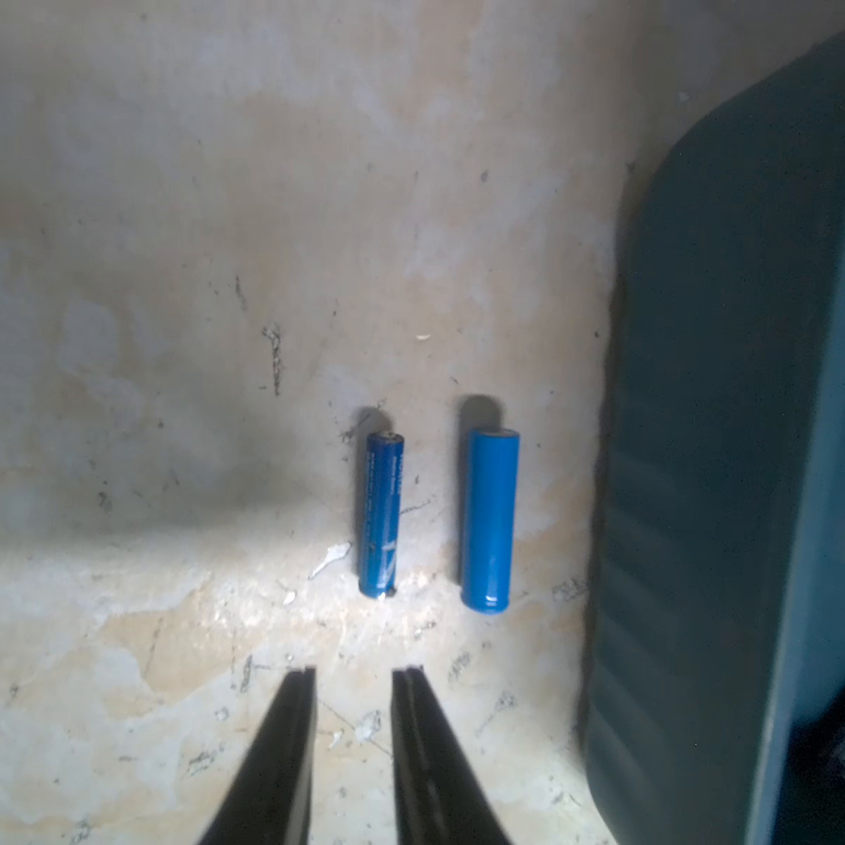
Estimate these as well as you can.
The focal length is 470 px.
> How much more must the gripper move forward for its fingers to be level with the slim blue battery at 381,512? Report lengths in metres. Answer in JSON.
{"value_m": 0.040}
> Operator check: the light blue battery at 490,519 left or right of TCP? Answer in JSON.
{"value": "right"}
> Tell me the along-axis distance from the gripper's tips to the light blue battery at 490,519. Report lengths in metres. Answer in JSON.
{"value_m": 0.042}
